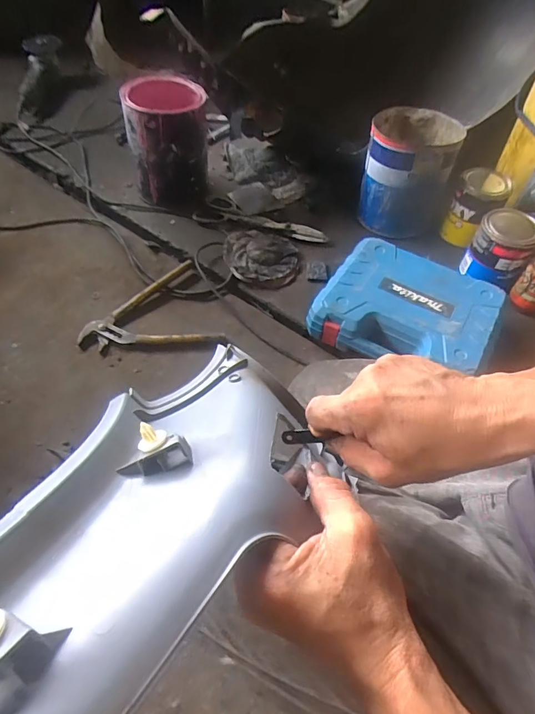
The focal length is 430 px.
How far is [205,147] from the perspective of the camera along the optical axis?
2.923 ft

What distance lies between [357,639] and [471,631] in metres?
0.10

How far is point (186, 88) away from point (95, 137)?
0.994 feet

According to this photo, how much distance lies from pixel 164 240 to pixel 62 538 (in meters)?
0.76

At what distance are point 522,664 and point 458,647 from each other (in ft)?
0.12

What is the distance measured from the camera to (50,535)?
8.48 inches

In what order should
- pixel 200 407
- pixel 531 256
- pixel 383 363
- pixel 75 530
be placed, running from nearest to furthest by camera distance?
pixel 75 530 → pixel 383 363 → pixel 200 407 → pixel 531 256

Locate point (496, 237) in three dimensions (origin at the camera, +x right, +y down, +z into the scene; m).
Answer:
(0.398, -0.208, 0.748)

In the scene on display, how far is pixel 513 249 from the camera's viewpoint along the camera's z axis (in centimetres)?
75.3

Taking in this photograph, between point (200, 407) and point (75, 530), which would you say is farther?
point (200, 407)

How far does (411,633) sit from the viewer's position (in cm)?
22.5

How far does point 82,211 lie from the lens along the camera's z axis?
92.5 centimetres

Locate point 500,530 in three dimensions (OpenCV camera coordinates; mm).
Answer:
(178, 133, 330)

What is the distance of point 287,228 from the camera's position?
35.47 inches

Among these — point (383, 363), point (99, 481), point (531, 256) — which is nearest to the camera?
point (99, 481)

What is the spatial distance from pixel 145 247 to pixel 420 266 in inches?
20.71

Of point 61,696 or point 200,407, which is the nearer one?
point 61,696

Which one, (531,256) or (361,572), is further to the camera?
(531,256)

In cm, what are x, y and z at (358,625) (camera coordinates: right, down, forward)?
(4.6, 13.5, 21.6)

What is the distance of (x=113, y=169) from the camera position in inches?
39.52

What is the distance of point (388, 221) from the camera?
2.915ft

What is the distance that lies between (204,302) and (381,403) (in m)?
0.58

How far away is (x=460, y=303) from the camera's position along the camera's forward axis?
71.3cm
